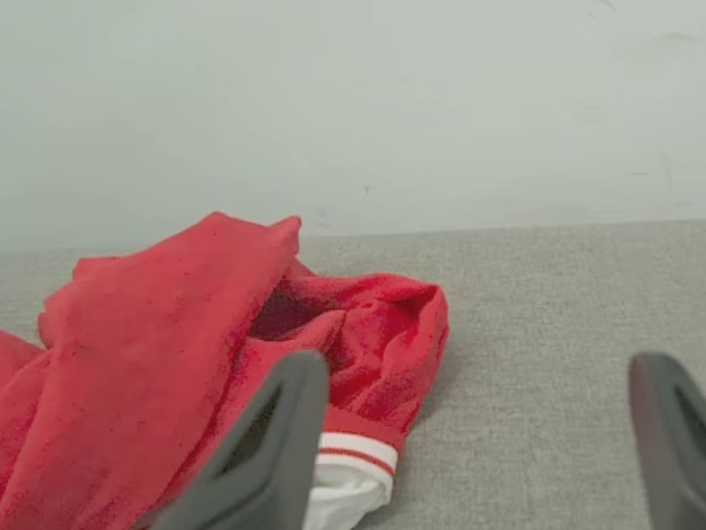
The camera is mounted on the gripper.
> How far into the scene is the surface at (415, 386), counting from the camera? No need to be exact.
27 cm or so.
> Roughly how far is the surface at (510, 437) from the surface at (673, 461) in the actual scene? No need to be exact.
I get 19 cm.
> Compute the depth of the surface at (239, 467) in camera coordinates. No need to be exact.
Estimated at 9 cm.
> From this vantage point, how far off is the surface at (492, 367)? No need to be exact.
It's about 30 cm away.
